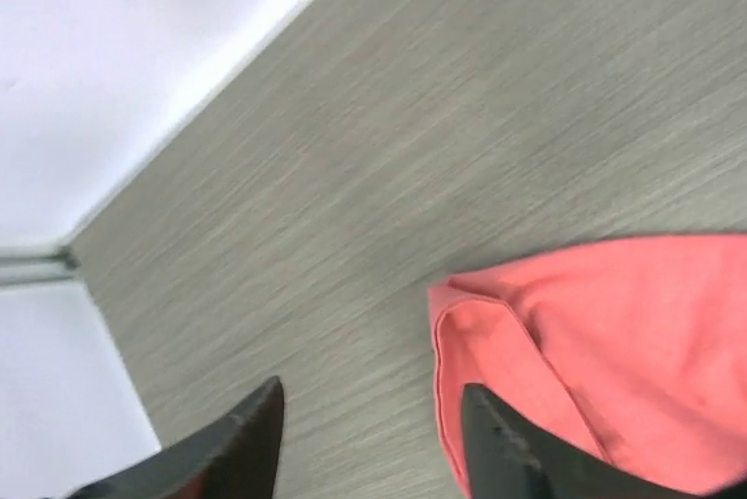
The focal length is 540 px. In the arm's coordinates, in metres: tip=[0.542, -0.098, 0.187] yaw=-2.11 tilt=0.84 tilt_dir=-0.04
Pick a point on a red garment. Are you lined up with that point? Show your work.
Red garment: pixel (668, 353)
Spot straight below the gripper: (517, 318)
Gap right in the picture: about 0.073 m
Gap up in the picture: about -0.016 m
Picture right, in the arm's axes = (cos(yaw), sin(yaw)) = (cos(-2.11), sin(-2.11)) = (-0.513, -0.858)
Picture up, in the arm's axes = (-sin(yaw), cos(yaw)) = (0.858, -0.513)
Move = gap right * picture right + gap up * picture up = 0.073 * (-0.513, -0.858) + (-0.016) * (0.858, -0.513) = (-0.051, -0.054) m
Target = tip + move = (0.542, -0.098) + (-0.051, -0.054) = (0.491, -0.152) m
Distance to move = sqrt((-0.051)^2 + (-0.054)^2) = 0.074 m
Lined up (within 0.02 m)? 0.074 >= 0.02, so no
